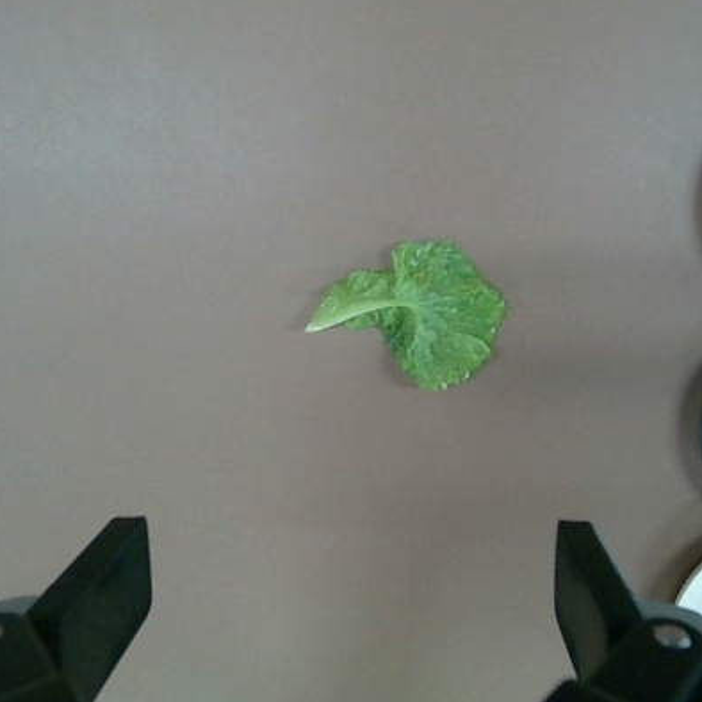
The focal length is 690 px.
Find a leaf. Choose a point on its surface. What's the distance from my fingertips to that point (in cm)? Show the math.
Where the fingertips would meet: at (352, 561), depth: about 16.4 cm
Leaf: at (435, 310), depth: about 60.2 cm
Forward = object depth - fingertip depth = 60.2 - 16.4 = 43.8 cm
Right of the fingertips: about 4.5 cm
Down from the fingertips: about -5.3 cm
Straight-line distance = sqrt(forward^2 + right^2 + down^2) = sqrt(43.8^2 + 4.5^2 + (-5.3)^2) = 44.3 cm
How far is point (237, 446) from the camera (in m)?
0.631
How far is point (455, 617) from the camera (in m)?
0.671
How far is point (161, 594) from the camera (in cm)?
64.9
